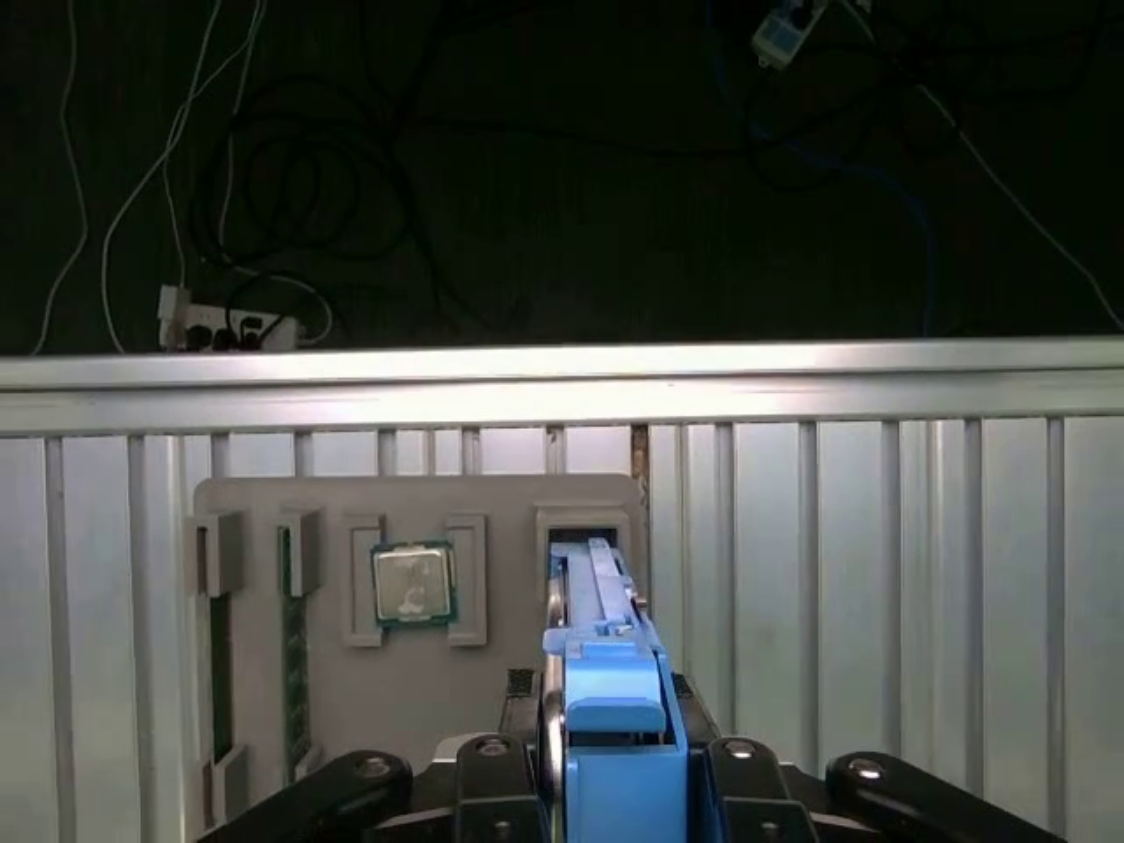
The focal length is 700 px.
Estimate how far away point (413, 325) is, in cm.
116.1
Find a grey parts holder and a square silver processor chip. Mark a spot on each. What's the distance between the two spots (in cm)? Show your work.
Grey parts holder: at (306, 684), depth ~ 32.0 cm
Square silver processor chip: at (411, 571), depth ~ 31.0 cm
Offset in the image plane ~ 7.5 cm
Depth offset = 32.0 - 31.0 = 1.0 cm
Distance = sqrt(offset in the image plane**2 + depth offset**2) = sqrt(7.5**2 + 1.0**2) = 7.6 cm
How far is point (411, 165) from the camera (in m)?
1.16
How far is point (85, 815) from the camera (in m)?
0.33
